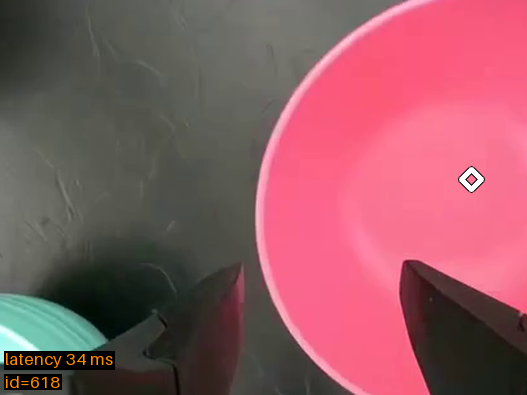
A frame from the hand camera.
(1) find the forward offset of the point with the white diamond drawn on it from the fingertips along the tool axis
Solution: 91 mm
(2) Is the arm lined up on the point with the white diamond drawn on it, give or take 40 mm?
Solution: Nope
